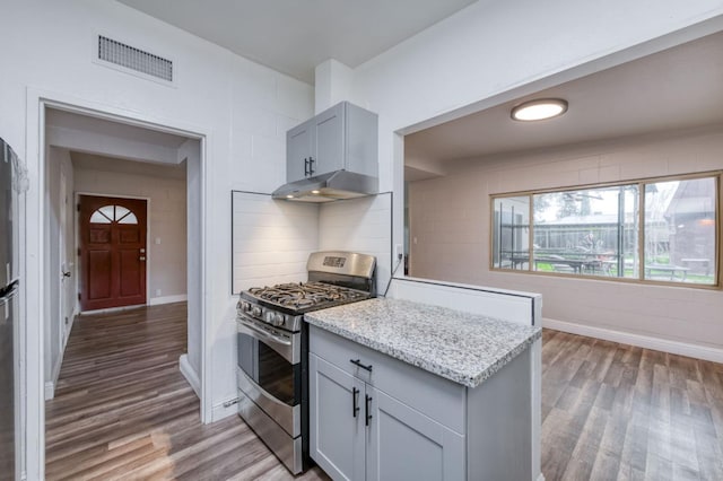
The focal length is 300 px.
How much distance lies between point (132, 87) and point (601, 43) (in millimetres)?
2622

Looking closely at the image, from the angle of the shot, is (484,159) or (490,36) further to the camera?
(484,159)

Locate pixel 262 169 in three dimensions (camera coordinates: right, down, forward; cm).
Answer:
(-83, -59, 253)

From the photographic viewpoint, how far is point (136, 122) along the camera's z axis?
198cm

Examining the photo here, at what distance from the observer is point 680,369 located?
10.0ft

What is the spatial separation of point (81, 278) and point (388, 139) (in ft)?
19.5

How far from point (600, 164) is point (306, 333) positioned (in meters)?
4.37

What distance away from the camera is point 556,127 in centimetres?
354

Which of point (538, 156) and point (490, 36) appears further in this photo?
point (538, 156)

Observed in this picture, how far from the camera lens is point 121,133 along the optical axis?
2848 mm

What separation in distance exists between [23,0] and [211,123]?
102 cm

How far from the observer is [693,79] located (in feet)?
7.85

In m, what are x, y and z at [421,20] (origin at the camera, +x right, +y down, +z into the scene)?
(0.40, -1.45, 2.00)

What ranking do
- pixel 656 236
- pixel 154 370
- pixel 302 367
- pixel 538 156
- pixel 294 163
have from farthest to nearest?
pixel 538 156, pixel 656 236, pixel 154 370, pixel 294 163, pixel 302 367

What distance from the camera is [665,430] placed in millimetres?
2107

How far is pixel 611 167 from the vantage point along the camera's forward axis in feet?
12.8

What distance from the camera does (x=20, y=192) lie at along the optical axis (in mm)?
1500

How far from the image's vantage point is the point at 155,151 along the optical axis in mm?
3070

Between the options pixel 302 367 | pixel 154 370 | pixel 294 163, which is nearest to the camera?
pixel 302 367

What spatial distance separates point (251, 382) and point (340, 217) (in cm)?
145

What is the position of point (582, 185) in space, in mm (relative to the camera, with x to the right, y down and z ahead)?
(2996, -743, 4109)

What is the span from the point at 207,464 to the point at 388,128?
254cm

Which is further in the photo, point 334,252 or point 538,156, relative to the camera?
point 538,156
